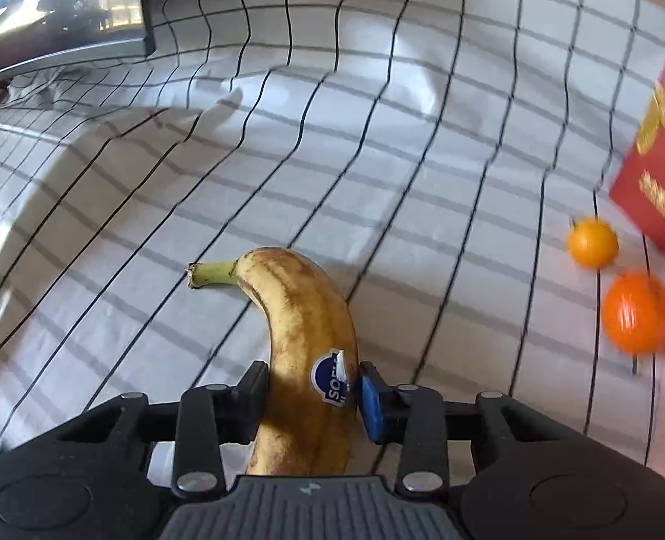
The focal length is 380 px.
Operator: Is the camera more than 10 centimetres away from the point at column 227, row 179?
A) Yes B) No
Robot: A)
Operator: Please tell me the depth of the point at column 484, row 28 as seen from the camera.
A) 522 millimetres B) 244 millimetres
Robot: B)
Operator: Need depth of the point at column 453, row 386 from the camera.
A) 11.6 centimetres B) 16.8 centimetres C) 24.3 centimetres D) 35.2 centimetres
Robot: B)
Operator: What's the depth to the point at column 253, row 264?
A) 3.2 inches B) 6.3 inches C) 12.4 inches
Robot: B)
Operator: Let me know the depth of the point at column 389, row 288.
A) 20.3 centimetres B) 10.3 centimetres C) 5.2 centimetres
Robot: A)
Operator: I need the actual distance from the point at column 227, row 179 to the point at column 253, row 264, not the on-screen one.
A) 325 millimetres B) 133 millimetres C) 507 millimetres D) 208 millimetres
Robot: B)
